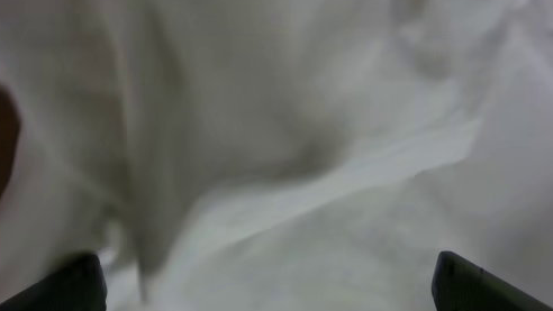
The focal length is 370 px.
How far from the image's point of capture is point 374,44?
0.123 metres

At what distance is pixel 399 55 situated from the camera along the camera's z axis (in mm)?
126

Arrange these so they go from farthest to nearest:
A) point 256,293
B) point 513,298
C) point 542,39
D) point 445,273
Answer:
1. point 542,39
2. point 256,293
3. point 445,273
4. point 513,298

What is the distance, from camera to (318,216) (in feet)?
0.498

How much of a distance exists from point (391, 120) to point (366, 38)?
1.22 inches

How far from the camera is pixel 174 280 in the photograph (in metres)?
0.131

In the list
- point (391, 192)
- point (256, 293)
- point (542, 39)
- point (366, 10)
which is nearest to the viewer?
point (366, 10)

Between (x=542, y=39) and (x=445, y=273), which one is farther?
(x=542, y=39)

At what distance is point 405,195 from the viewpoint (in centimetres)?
16.7

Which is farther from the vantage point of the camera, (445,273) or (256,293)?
(256,293)

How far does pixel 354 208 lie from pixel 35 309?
11.9 cm

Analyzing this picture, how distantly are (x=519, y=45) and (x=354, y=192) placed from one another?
0.124m

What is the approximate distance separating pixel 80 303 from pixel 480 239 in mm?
178

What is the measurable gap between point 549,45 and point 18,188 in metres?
0.252

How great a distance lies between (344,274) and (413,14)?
4.19 inches

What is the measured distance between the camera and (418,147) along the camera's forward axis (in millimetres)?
143

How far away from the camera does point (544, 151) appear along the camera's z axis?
0.198 meters

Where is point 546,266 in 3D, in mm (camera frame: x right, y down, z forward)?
(148, 61, 201)

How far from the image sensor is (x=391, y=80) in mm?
128

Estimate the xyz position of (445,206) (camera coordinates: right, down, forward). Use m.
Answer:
(0.081, 0.024, 0.175)

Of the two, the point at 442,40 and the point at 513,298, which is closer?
the point at 513,298

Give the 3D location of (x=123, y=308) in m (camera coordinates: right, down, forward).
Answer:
(-0.053, 0.052, 0.125)

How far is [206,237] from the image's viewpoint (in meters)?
0.130
